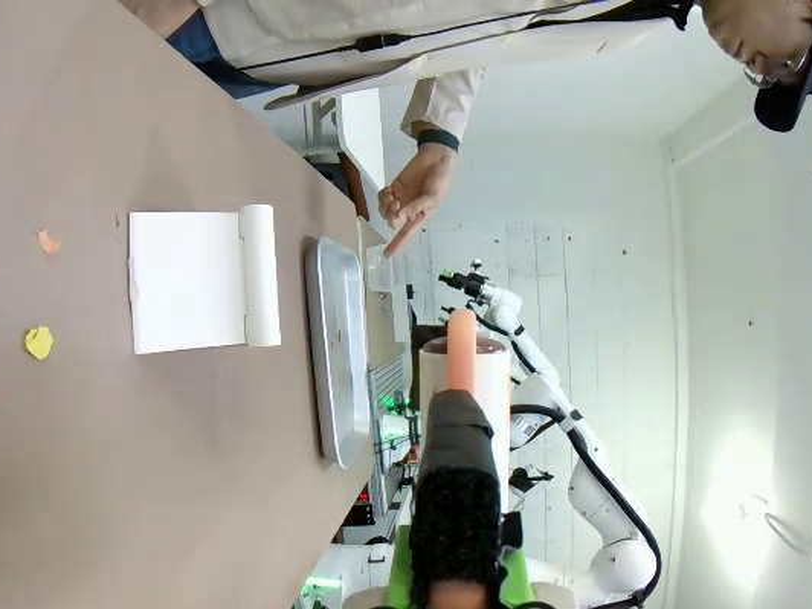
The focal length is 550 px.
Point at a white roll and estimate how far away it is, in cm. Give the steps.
Pixel: (257, 235)
Edges: (254, 204), (264, 344)
Apparent size = sqrt((264 - 254)^2 + (344 - 204)^2) = 140 px
True size ≈ 10.6 cm
Depth = focal length * true size / apparent size = 550 * 10.6 / 140 = 41.6 cm
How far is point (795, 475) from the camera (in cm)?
223.6
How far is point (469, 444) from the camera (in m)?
0.121
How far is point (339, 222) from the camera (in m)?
1.021
